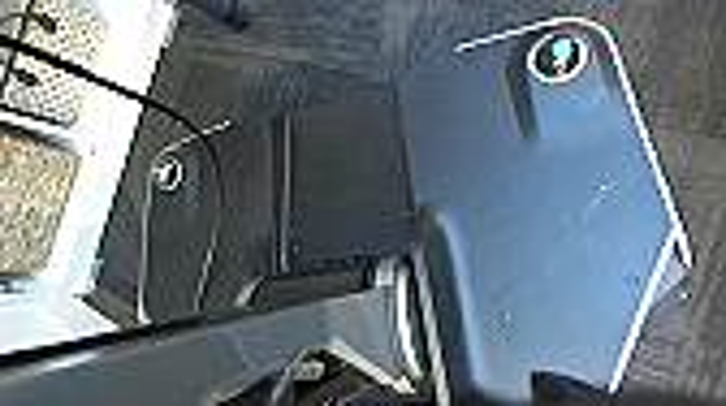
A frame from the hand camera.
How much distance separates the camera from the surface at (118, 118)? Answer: 93.5 cm
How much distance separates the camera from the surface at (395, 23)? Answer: 77.4 cm
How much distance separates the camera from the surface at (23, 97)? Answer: 77.2 cm
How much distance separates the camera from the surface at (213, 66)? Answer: 94.4 cm
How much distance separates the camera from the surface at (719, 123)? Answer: 56.6 cm
